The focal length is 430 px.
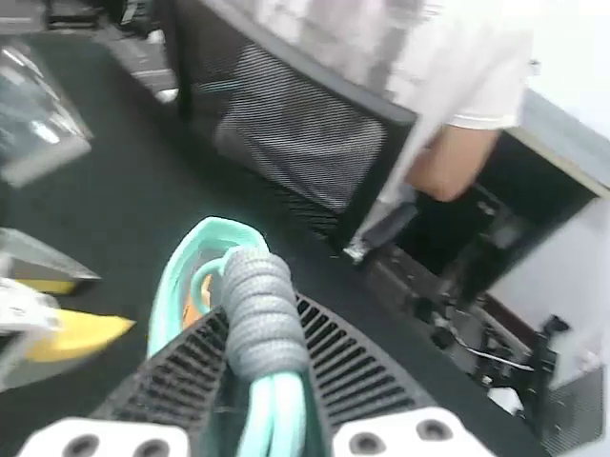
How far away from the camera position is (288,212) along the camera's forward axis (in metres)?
0.551

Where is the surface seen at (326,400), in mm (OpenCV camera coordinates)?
(5, 35, 86)

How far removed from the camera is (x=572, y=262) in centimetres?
148.1

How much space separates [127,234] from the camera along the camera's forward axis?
43.3 centimetres

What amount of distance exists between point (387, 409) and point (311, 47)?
0.549 metres

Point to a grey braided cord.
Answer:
(258,305)

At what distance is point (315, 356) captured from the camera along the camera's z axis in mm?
96

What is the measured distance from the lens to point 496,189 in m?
1.408

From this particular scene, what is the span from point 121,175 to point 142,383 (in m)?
0.440

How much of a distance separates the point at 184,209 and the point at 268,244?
0.102 metres

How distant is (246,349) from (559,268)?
1.698 meters

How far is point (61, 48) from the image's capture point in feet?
1.953

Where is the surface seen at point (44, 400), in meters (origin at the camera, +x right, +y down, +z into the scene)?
(-0.184, 0.128, 0.312)

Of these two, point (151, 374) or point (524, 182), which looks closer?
point (151, 374)

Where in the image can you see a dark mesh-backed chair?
(297, 130)

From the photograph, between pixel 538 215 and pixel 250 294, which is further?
pixel 538 215

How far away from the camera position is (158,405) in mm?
80

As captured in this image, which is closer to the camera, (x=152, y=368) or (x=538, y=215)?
(x=152, y=368)

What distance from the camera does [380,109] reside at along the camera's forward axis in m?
0.526
